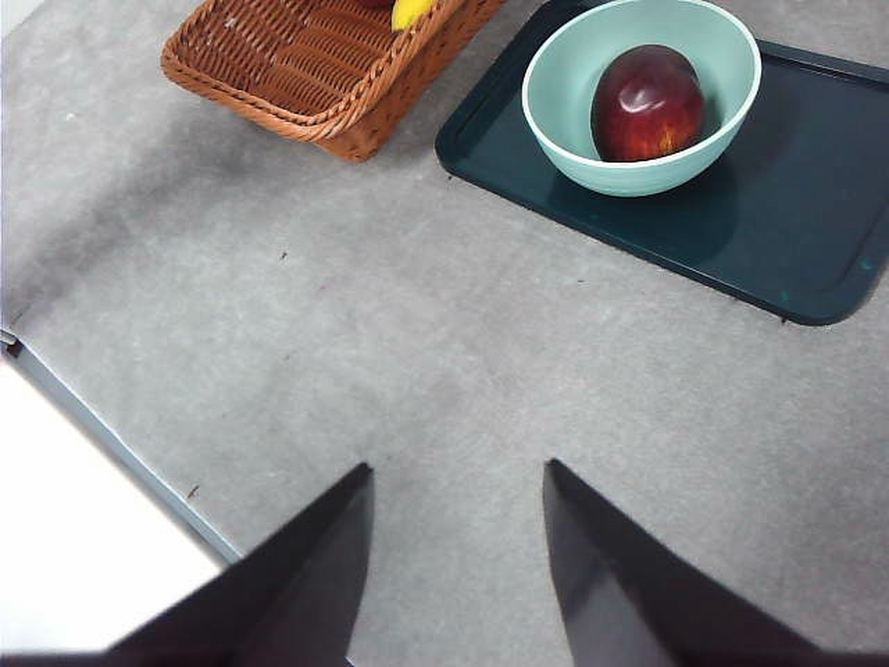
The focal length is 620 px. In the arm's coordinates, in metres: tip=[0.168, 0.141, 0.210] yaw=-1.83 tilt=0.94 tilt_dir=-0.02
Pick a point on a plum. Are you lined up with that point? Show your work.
Plum: pixel (647, 103)
Spot straight below the gripper: (584, 604)
Error right in the picture ≈ 0.061 m
Error up in the picture ≈ 0.224 m
Picture right, in the arm's axes = (cos(yaw), sin(yaw)) = (cos(-1.83), sin(-1.83)) = (-0.256, -0.967)
Picture up, in the arm's axes = (-sin(yaw), cos(yaw)) = (0.967, -0.256)
Move = error right * picture right + error up * picture up = 0.061 * (-0.256, -0.967) + 0.224 * (0.967, -0.256) = (0.201, -0.116) m
Target = tip + move = (0.168, 0.141) + (0.201, -0.116) = (0.369, 0.025) m
Length of the move = sqrt(0.201^2 + (-0.116)^2) = 0.232 m
Lined up (within 0.02 m)? 0.232 >= 0.02, so no
